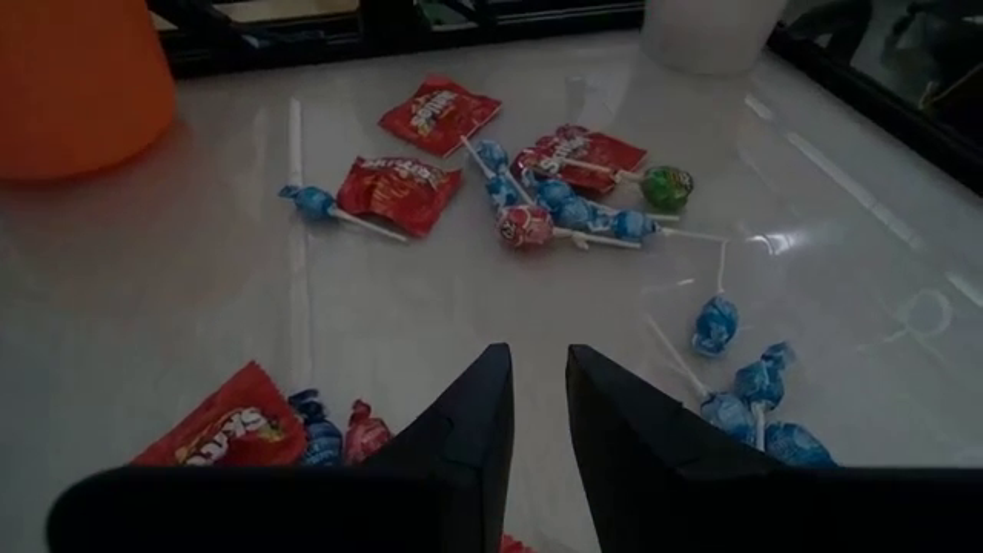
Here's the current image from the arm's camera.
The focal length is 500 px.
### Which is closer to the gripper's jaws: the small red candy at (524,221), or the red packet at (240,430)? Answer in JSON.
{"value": "red packet"}

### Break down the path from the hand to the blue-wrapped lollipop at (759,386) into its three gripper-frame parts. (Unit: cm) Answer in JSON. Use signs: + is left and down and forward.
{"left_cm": -11.1, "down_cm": 7.1, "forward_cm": 10.1}

